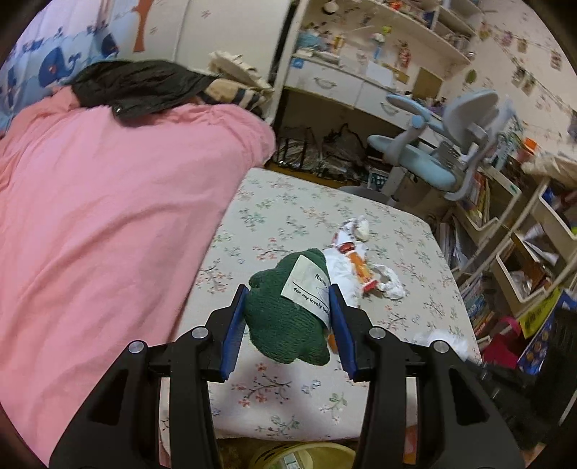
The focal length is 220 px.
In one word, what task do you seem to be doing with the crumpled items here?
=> Tidying
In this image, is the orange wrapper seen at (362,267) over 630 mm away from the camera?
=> No.
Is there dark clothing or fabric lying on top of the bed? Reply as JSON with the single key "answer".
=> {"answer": "yes"}
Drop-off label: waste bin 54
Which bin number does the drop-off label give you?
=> Bin 54
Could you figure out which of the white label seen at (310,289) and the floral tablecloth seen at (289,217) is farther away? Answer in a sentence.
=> Comparing how far the white label seen at (310,289) and the floral tablecloth seen at (289,217) are from the camera, the farther is the floral tablecloth.
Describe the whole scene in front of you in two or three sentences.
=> You are in a cluttered bedroom, holding a crumpled dark green item with a pale label between two blue-tipped fingers. Below it is a surface covered in a floral cloth with more crumpled wrappers and white scraps on it. A bed with a pink cover is on the left, and a desk, a blue-grey chair and full shelves are further back.
